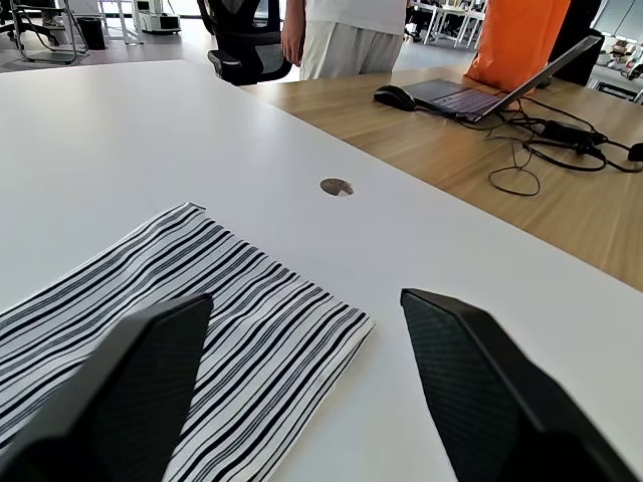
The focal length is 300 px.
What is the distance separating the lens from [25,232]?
10.96 inches

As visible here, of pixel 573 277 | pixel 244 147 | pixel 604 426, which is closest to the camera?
pixel 604 426

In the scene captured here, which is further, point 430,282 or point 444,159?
point 444,159

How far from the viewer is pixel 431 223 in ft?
1.17

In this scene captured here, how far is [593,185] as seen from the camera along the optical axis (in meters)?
0.49

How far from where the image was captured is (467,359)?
0.215ft

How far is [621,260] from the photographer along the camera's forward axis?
1.184ft

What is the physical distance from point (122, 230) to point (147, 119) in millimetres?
263

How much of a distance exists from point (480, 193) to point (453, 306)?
42.6cm

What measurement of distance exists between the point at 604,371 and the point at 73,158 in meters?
0.58

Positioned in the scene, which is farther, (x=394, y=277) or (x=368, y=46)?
(x=368, y=46)

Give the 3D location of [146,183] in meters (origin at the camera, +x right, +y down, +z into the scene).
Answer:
(-0.197, -0.092, 0.349)

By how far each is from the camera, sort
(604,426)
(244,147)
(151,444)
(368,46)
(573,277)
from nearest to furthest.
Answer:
(151,444), (604,426), (573,277), (244,147), (368,46)

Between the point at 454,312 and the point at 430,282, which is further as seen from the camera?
the point at 430,282

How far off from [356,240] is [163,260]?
18.4 centimetres

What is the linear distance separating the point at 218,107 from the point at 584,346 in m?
0.58

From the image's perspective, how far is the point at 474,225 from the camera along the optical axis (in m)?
0.36

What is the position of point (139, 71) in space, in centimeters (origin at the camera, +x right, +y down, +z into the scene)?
(-35.4, -38.0, 60.2)

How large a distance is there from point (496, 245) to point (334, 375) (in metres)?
0.25

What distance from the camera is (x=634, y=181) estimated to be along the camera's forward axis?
20.60 inches

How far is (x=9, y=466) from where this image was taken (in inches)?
1.73

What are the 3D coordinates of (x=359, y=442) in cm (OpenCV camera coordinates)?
(2.5, 11.1, 19.0)

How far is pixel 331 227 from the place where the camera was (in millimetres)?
332
